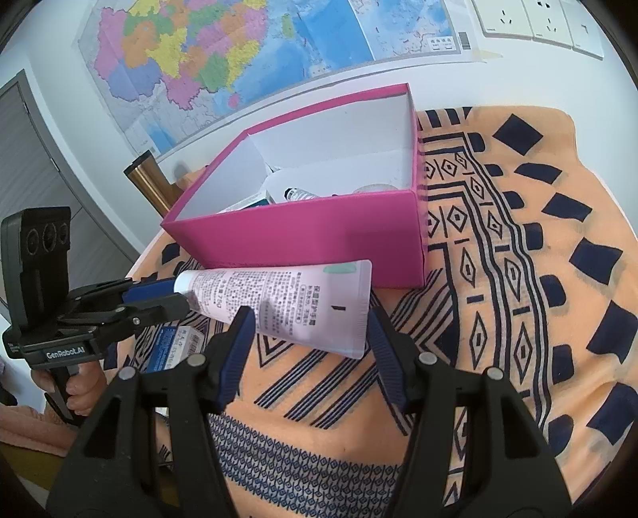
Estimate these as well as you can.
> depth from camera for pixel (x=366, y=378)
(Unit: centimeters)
16.0cm
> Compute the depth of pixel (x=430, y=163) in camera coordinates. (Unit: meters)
0.294m
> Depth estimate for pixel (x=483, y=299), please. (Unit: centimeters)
15.5cm
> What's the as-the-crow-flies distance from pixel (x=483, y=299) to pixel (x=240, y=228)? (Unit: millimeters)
211mm
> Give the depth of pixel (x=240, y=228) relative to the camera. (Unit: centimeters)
20.6cm
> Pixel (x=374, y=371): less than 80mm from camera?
Nope
